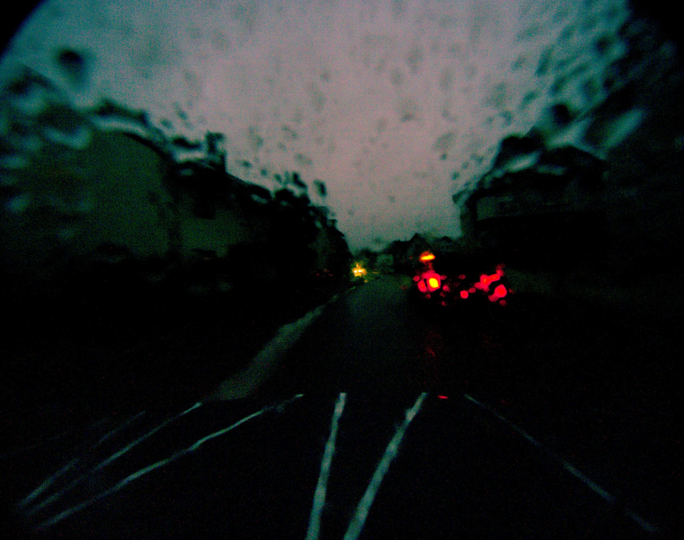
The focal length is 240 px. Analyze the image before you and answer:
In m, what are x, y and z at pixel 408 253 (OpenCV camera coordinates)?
(15.52, -4.60, 57.28)

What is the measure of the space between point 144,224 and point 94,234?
246 cm

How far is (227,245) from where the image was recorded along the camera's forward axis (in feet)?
41.4

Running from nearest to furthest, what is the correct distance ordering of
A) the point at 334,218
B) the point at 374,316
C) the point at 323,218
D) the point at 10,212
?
the point at 374,316
the point at 10,212
the point at 323,218
the point at 334,218

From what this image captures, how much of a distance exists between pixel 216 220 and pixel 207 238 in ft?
3.89

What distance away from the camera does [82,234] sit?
9.76 meters

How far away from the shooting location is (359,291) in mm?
18464

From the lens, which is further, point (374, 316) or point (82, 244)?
point (82, 244)

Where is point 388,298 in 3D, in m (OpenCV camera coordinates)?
(2.55, 1.49, 13.68)

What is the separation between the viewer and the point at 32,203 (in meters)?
10.1

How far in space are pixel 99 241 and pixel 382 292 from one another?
14778 mm

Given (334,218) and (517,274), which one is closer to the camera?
(517,274)

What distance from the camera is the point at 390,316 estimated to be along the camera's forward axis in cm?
865

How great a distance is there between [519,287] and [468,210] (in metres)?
16.1

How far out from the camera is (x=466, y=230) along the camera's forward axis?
25303 millimetres

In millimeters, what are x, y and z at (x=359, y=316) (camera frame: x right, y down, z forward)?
(596, 1625, 8838)

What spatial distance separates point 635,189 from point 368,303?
11396 mm

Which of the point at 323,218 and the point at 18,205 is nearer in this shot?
the point at 18,205

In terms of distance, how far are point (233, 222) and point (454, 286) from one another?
38.4ft

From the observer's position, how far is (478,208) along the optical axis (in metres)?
24.6

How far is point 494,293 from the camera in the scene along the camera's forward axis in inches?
252

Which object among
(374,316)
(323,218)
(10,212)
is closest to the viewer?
(374,316)

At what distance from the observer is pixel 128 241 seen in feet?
30.9
